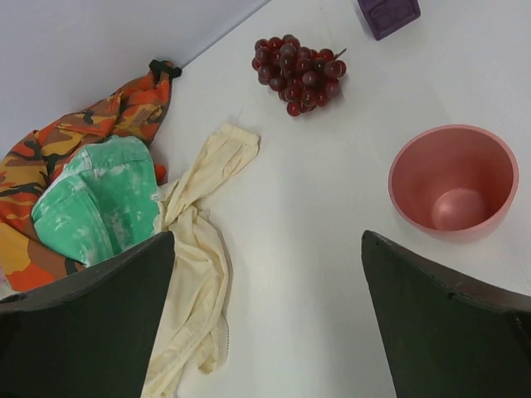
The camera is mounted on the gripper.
With respect to the gripper tips, the lateral displacement of the pink cup at <452, 178> is 15.9 cm to the right.
The axial distance from the jaws to the pink cup at <452, 178> is 10.9 cm.
